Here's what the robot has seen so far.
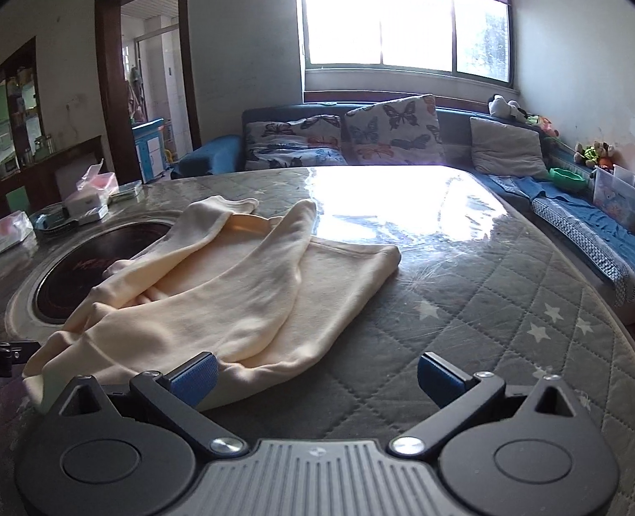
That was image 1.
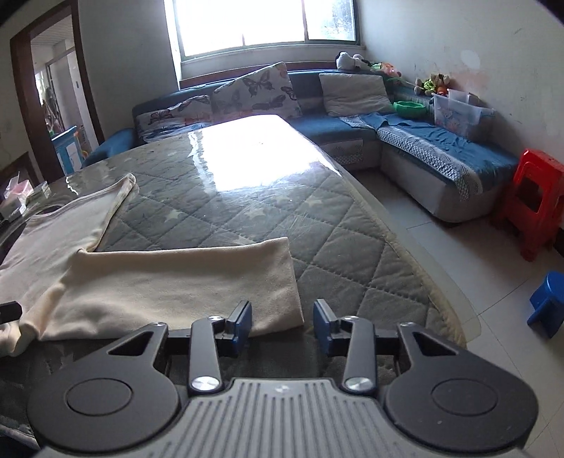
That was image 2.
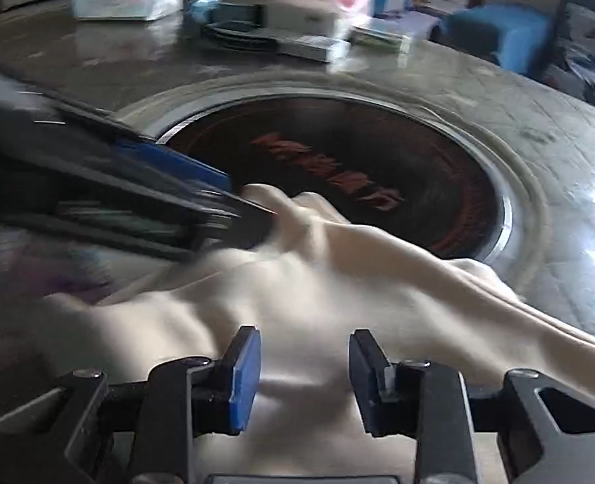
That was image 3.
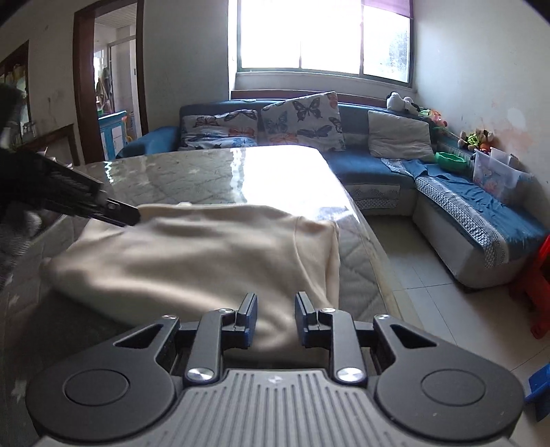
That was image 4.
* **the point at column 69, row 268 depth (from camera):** 17 centimeters
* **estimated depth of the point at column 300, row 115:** 176 centimeters
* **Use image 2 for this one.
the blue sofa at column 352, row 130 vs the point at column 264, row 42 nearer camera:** the blue sofa at column 352, row 130
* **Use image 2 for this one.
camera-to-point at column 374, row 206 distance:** 26 centimeters
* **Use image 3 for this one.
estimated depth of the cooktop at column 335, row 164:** 32 centimeters
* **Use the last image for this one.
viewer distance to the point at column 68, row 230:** 28 centimeters
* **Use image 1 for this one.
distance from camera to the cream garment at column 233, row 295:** 25 centimeters
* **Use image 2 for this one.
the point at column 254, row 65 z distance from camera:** 222 centimeters
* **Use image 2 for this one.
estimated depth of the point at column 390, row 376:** 12 centimeters
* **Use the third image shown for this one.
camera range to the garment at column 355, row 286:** 21 centimeters
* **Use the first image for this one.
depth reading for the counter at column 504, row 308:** 23 centimeters
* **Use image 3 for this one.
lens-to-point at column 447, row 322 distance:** 18 centimeters
